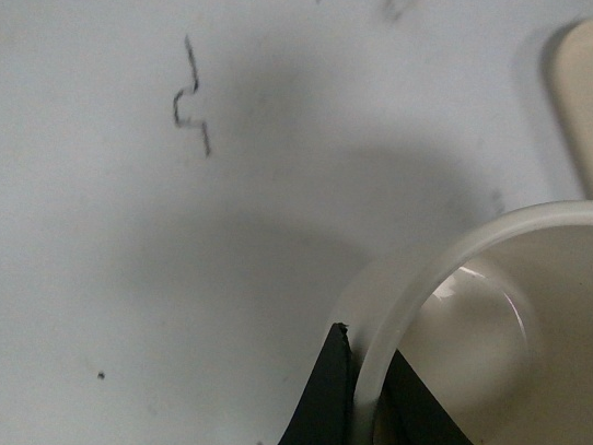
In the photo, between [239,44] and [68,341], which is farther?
[239,44]

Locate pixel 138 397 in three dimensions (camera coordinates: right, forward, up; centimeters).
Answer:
(-7.0, 19.1, -7.7)

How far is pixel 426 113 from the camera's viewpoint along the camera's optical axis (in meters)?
0.23

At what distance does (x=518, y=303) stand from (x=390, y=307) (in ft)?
0.34

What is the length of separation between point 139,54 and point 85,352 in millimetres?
155

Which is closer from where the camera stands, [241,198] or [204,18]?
[241,198]

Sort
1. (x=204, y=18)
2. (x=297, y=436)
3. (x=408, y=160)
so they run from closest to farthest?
(x=297, y=436)
(x=408, y=160)
(x=204, y=18)

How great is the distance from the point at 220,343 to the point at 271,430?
0.143 ft

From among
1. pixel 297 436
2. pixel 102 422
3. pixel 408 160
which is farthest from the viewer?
pixel 408 160

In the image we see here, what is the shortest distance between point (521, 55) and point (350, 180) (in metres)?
0.12

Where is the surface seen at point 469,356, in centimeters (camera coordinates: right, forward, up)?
(6.5, 15.9, -5.0)

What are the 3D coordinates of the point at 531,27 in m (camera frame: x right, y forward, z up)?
(0.128, 0.237, 0.106)

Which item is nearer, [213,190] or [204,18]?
[213,190]

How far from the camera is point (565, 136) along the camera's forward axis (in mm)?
218

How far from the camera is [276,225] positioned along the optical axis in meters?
0.21

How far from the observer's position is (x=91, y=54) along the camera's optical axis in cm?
23.9

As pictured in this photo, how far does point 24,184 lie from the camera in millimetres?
220

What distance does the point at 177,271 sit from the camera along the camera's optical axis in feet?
0.68

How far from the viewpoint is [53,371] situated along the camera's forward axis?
19.5 cm

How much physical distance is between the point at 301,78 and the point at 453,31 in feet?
0.29

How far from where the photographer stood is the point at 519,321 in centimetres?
15.9

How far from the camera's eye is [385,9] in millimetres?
242
